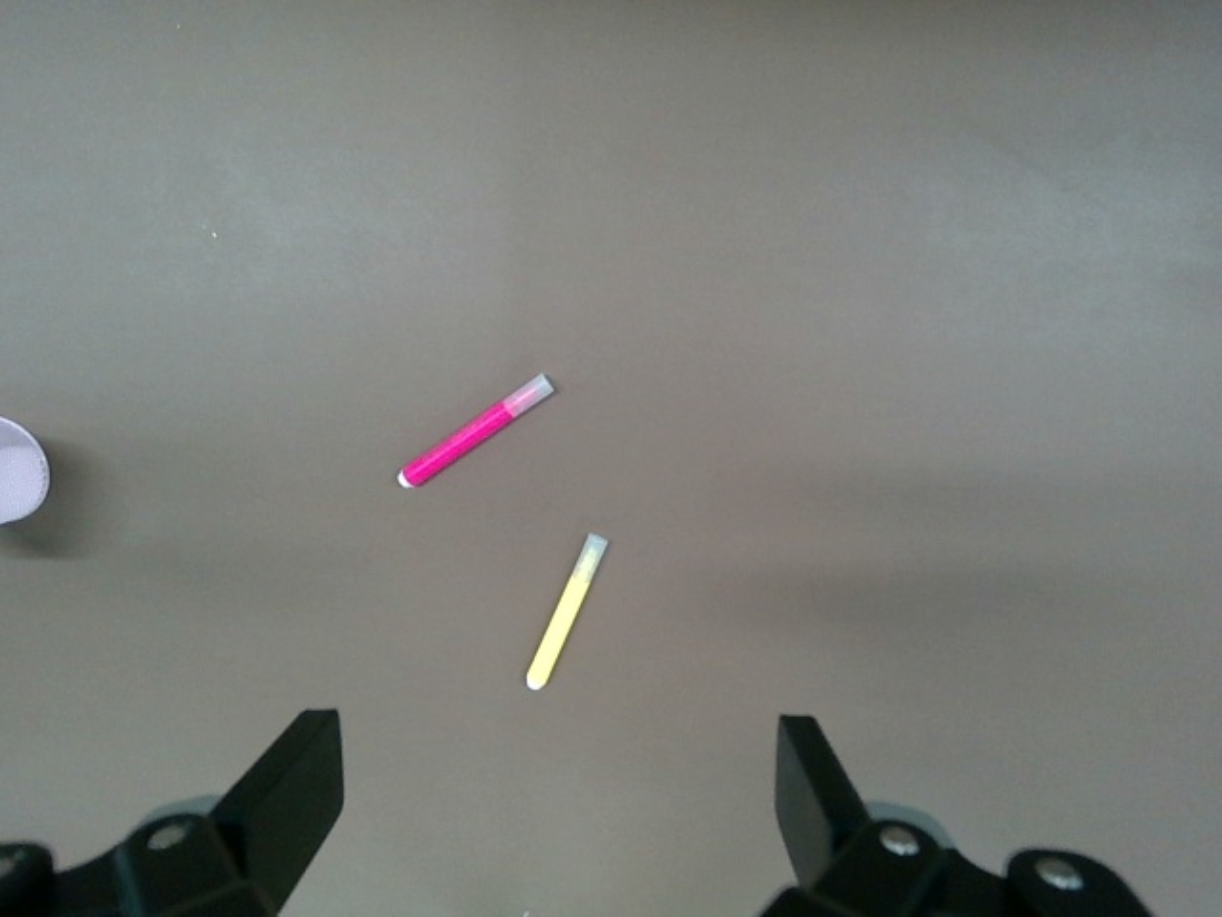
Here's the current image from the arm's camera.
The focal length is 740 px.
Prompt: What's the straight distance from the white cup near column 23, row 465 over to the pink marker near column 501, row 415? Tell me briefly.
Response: approx 0.353 metres

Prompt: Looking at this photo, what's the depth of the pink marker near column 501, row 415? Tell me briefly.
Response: Around 0.541 metres.

